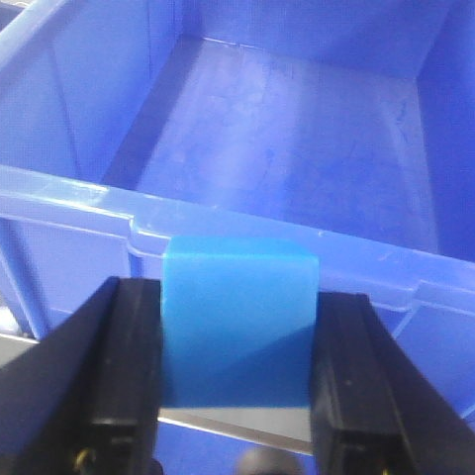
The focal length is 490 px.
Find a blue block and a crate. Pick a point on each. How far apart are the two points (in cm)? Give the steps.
Blue block: pixel (237, 296), depth ~ 10.2 cm
Crate: pixel (378, 134), depth ~ 54.2 cm
Offset across the image ~ 19.7 cm
Depth offset = 54.2 - 10.2 = 44.0 cm
Total distance = sqrt(offset across the image**2 + depth offset**2) = sqrt(19.7**2 + 44.0**2) = 48.2 cm
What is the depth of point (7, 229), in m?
0.243
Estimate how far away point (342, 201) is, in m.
0.466
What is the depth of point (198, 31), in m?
0.627
